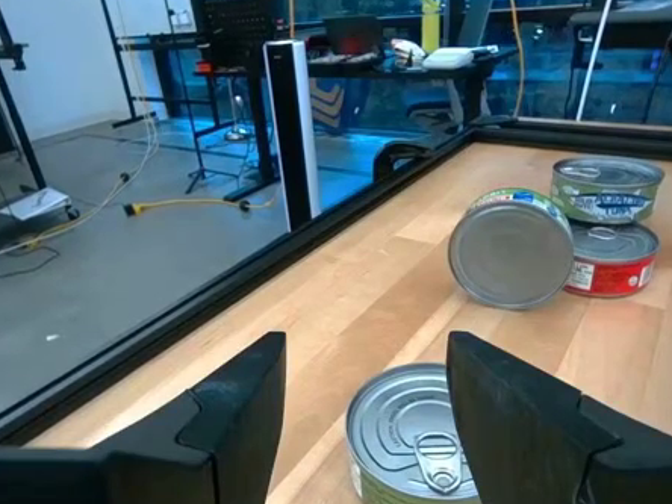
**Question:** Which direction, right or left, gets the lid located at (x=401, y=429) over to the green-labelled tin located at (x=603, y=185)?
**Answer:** Right.

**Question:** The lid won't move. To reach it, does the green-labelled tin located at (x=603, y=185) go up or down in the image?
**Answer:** Down.

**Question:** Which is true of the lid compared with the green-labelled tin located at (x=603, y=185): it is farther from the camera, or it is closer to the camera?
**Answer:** Closer.

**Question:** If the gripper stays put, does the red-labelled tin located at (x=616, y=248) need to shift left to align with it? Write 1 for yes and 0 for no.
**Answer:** 1

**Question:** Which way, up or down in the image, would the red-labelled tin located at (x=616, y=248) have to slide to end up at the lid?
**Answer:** Down.

